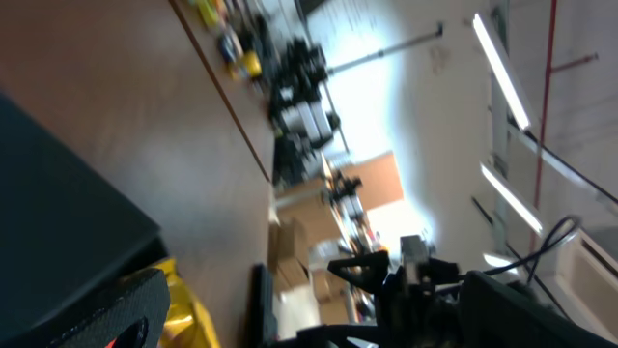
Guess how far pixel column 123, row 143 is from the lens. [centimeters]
41cm or so.
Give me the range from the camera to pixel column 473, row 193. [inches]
It's 176in away.
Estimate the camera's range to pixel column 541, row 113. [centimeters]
That's 308cm.
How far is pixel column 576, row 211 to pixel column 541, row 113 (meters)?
My estimate is 1.20m.
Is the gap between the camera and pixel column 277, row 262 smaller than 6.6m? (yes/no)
Yes.
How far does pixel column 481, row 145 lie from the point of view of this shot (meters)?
Its depth is about 4.20m.
